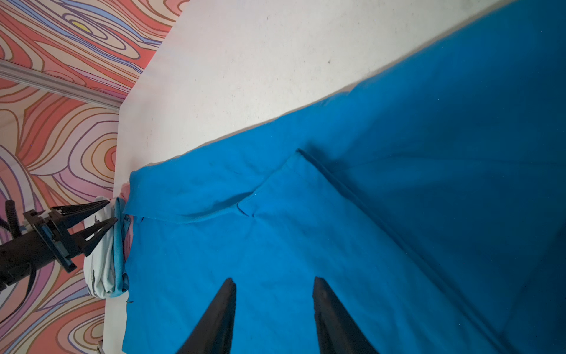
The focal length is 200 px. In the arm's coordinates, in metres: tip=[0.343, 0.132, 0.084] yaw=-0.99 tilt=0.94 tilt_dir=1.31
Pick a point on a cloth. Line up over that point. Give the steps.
Cloth: pixel (337, 229)
Going straight down, the gripper lands at: (329, 264)
Error right in the picture ≈ 0.008 m
Error up in the picture ≈ 0.023 m
Picture right, in the arm's axes = (cos(yaw), sin(yaw)) = (cos(-0.99), sin(-0.99)) = (0.549, -0.836)
Picture up, in the arm's axes = (-sin(yaw), cos(yaw)) = (0.836, 0.549)
Move = error right × picture right + error up × picture up = 0.008 × (0.549, -0.836) + 0.023 × (0.836, 0.549) = (0.024, 0.006) m
Goal = tip + move = (0.343, 0.132) + (0.024, 0.006) = (0.367, 0.138) m
Distance to move = √(0.024² + 0.006²) = 0.025 m
Lined up before the move (within 0.02 m)? 0.025 ≥ 0.02, so no
